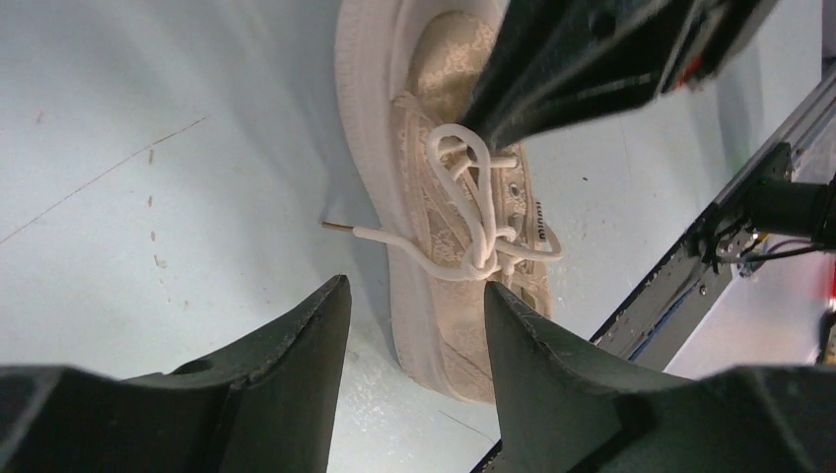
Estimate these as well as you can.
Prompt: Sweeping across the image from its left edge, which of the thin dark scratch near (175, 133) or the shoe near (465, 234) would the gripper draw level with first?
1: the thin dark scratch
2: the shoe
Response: 1

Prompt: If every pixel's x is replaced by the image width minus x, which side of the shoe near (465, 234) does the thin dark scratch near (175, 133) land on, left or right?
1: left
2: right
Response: 2

